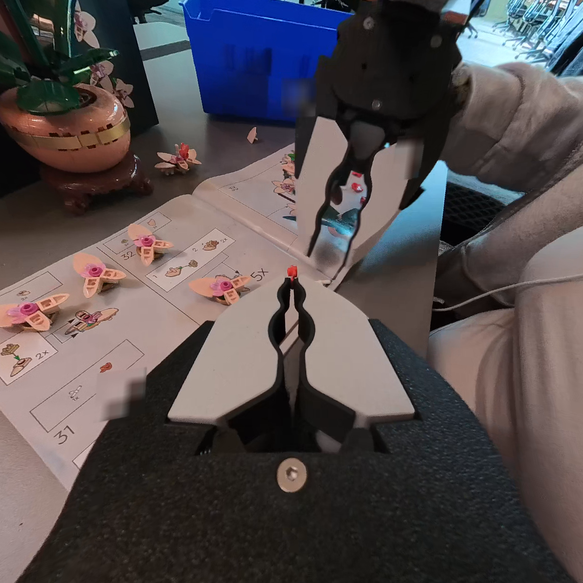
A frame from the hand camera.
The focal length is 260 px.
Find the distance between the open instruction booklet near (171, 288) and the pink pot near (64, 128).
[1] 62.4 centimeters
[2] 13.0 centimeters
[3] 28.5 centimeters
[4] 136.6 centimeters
2

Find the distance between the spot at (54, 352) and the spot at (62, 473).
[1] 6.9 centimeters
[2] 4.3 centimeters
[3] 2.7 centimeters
1

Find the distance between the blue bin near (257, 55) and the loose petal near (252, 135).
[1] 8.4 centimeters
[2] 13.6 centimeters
1

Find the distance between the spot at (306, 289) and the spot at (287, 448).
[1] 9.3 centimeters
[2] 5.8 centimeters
1

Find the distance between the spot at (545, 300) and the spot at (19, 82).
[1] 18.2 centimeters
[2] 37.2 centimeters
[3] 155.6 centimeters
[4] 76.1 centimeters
2

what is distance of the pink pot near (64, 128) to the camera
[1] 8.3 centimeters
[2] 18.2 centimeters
2

